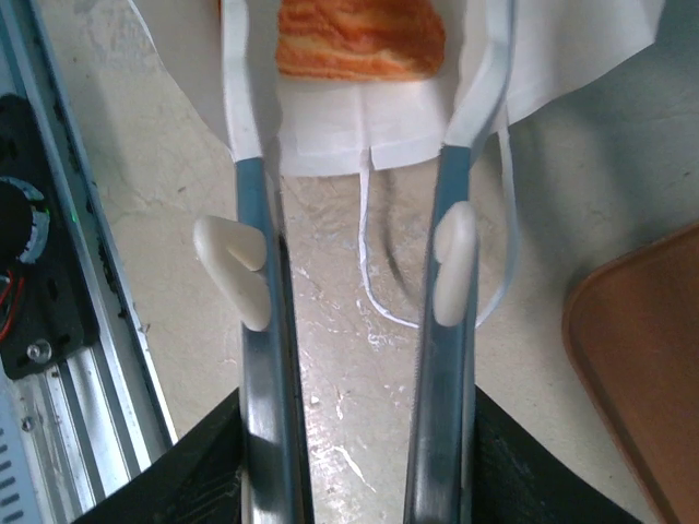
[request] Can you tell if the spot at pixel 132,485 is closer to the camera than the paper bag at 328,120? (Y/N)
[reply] Y
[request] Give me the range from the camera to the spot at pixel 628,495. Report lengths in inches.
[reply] 7.8 in or so.
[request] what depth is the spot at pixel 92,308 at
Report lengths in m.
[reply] The depth is 0.284 m.
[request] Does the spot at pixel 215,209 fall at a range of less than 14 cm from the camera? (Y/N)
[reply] N
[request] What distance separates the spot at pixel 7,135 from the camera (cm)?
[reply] About 30.8 cm from the camera.
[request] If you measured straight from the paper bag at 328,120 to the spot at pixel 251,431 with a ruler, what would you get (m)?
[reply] About 0.189 m.
